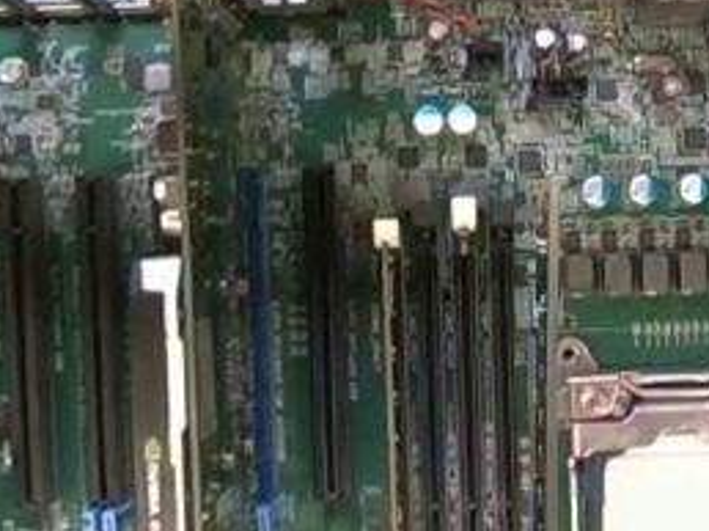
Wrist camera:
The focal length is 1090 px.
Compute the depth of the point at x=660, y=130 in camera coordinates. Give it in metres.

Approximately 0.296 m.

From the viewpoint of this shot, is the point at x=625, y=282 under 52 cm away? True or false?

True.

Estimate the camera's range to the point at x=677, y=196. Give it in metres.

Approximately 0.293 m.

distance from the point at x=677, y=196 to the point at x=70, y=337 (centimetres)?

Approximately 17.2 cm.

